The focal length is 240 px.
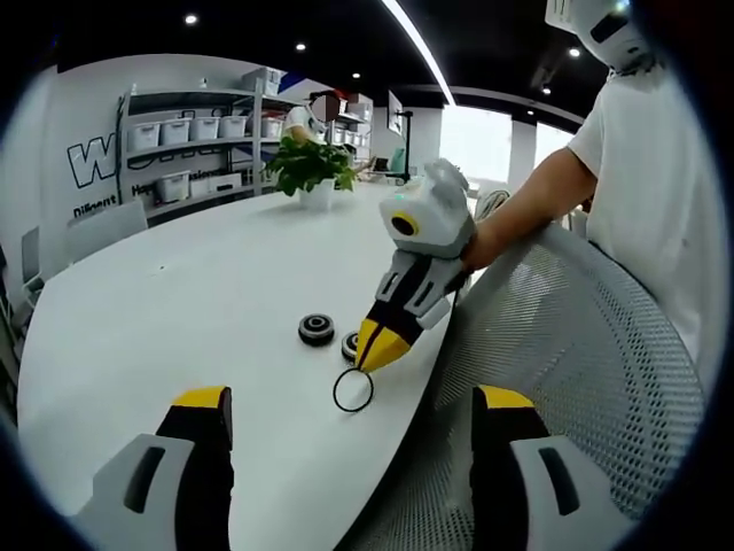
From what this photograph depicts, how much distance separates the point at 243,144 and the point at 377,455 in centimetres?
304.0

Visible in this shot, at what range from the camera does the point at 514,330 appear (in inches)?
8.10

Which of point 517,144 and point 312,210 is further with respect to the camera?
point 517,144

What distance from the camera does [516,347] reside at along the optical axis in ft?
0.605

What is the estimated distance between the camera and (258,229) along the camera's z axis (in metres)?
0.689

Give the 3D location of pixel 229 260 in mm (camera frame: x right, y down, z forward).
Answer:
(-297, -48, 479)

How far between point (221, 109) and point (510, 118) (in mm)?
5592

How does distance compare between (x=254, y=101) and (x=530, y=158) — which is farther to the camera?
(x=530, y=158)

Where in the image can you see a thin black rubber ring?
(352,392)

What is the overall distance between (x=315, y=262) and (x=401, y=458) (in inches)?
15.65

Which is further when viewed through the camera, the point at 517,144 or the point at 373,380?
the point at 517,144

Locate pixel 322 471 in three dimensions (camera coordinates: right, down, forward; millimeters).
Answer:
(-33, 151, 148)

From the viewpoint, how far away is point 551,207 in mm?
237

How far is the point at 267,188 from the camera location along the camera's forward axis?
2.535 m

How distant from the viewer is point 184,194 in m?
1.701

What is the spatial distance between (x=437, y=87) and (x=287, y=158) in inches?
190.78

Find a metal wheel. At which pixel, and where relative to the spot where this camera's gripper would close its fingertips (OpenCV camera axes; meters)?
(317,328), offset (-0.059, -0.003, 0.165)

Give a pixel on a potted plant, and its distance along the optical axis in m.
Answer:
(306, 171), 0.826 m

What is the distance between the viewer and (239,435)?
6.43 inches

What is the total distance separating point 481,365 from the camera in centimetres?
21.4
